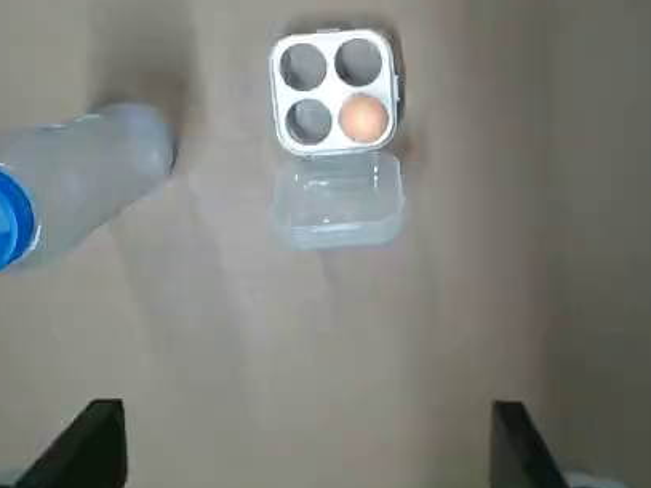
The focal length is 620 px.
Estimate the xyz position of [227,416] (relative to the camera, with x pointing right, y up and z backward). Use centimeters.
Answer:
(-10.1, -17.9, -65.9)

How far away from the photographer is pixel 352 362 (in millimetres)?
629

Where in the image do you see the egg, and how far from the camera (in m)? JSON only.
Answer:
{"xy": [365, 117], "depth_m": 0.503}

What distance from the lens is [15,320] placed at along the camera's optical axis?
0.64 metres

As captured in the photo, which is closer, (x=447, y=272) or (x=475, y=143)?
(x=475, y=143)

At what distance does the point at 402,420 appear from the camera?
2.120ft

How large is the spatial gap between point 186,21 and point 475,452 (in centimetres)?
51.0

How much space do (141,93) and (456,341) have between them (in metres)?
0.38

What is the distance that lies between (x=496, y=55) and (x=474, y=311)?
0.24 meters

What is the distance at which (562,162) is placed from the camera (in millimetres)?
553

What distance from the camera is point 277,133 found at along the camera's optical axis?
56.3 cm

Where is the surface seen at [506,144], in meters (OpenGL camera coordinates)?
(0.163, 0.090, -0.552)

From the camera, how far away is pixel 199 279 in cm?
61.3

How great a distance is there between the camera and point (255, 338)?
62.8 centimetres

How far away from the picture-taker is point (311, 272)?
60.3 cm

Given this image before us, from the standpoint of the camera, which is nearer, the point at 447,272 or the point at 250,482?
the point at 447,272

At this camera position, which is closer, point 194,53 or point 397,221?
point 397,221

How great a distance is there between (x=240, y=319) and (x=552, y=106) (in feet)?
1.17
